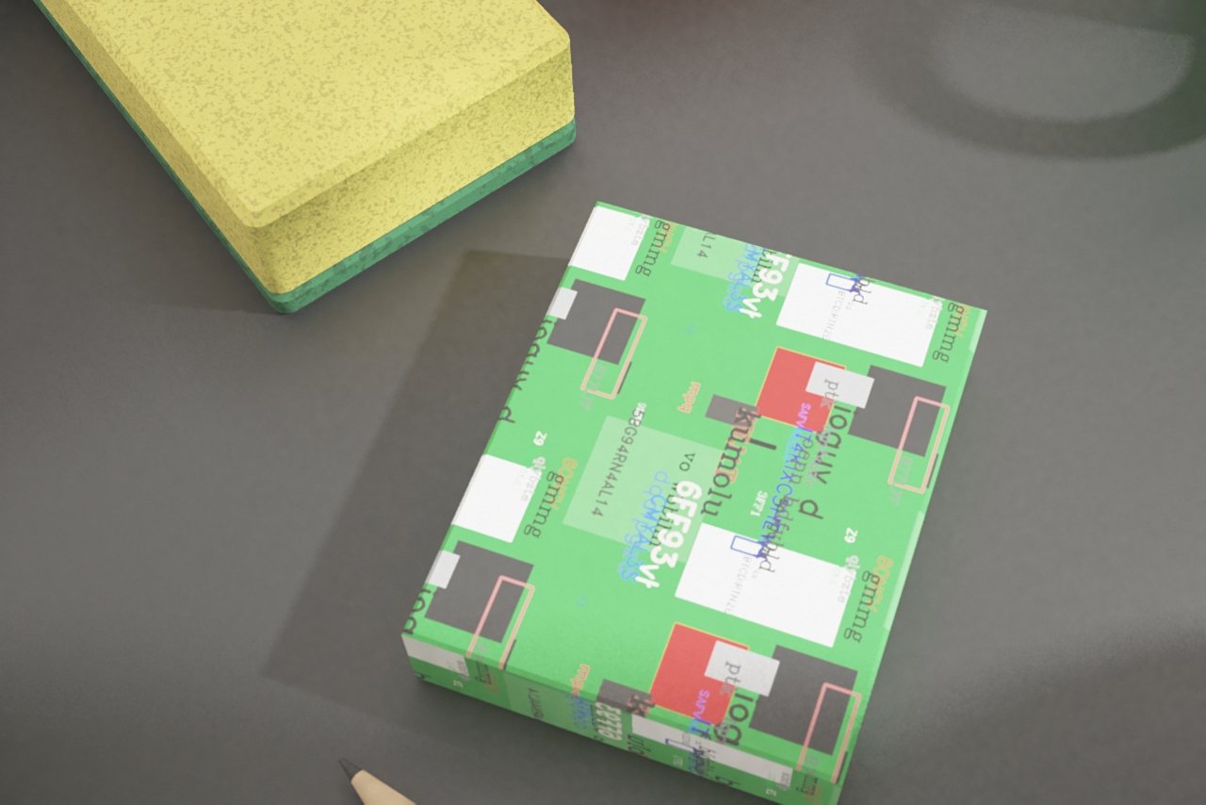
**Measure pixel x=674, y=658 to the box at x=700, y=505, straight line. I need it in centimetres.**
approximately 2.8 cm

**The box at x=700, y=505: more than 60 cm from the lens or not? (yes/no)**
no

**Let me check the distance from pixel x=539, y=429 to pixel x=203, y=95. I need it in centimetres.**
approximately 9.3 cm

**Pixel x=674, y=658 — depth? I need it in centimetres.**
approximately 27.5 cm

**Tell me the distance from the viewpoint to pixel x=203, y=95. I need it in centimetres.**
approximately 32.2 cm

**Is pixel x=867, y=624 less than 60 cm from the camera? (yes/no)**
yes

